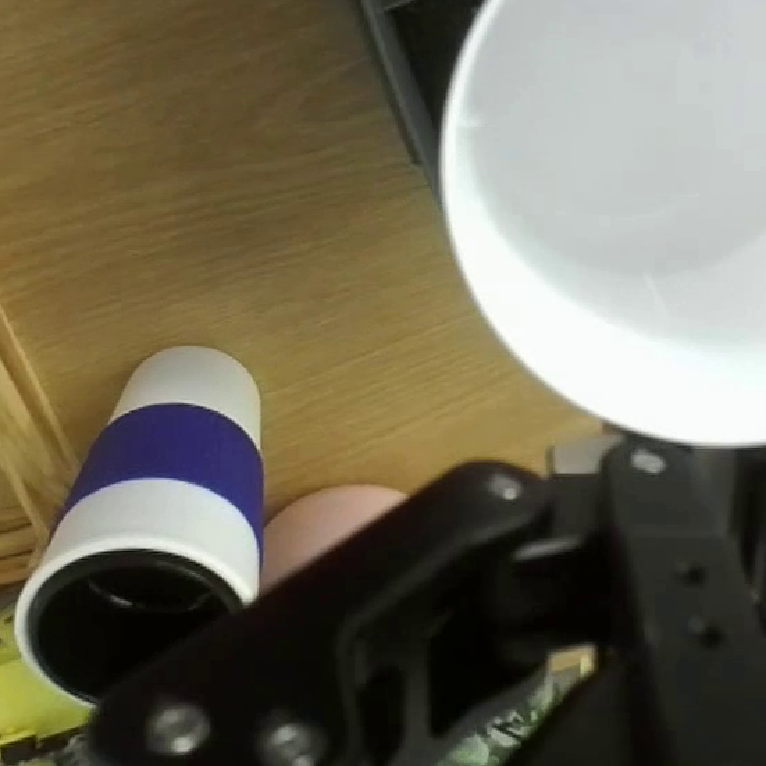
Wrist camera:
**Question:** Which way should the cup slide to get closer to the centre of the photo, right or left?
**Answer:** Right

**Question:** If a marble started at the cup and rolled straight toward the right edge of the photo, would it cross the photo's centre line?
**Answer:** Yes

